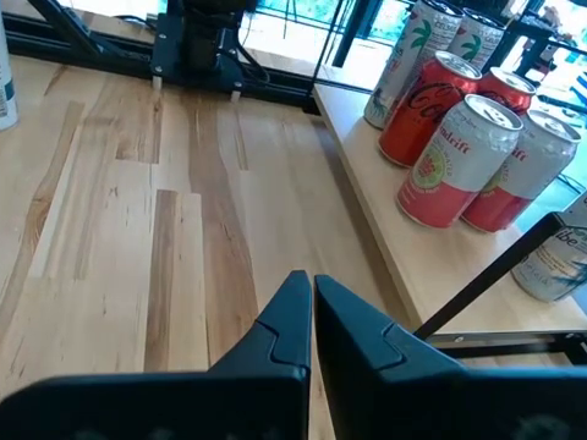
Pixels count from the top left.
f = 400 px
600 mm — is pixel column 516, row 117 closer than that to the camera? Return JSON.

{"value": true}

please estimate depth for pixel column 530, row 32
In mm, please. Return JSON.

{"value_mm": 2379}

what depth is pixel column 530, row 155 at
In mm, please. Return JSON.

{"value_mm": 368}

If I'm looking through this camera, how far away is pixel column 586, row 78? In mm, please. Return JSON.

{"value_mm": 3774}

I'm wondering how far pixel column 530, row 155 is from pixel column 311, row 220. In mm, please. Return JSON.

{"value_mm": 217}

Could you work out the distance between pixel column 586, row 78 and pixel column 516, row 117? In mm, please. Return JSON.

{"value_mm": 4444}

